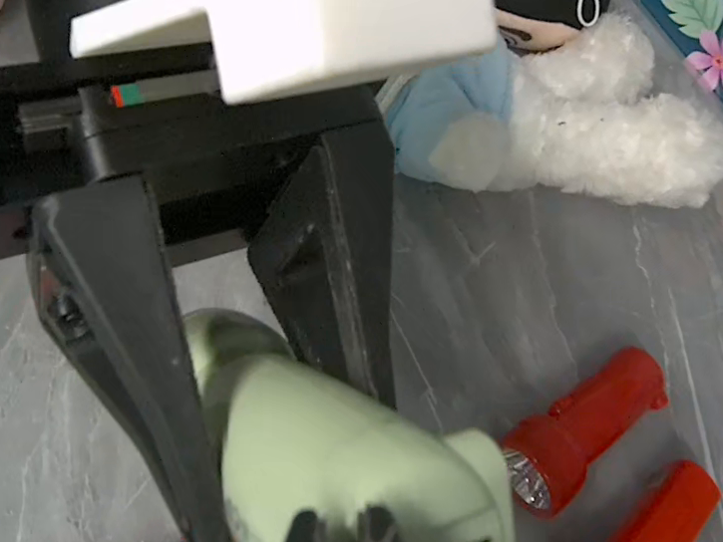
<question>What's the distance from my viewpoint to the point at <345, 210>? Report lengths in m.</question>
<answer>0.153 m</answer>
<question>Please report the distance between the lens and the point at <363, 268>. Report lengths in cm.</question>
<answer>15.4 cm</answer>
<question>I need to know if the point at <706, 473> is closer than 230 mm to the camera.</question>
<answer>no</answer>
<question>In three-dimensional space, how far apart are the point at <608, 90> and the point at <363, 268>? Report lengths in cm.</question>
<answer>38.0 cm</answer>
